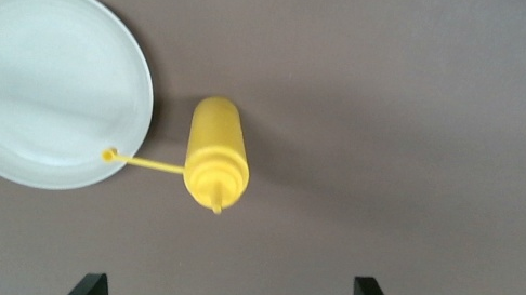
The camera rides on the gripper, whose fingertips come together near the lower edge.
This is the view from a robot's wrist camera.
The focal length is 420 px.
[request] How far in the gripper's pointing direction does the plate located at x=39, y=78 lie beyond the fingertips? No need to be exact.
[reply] About 25 cm
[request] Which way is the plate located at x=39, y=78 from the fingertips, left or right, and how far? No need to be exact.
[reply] 20 cm left
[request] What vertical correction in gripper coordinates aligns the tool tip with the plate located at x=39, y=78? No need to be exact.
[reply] 8 cm up
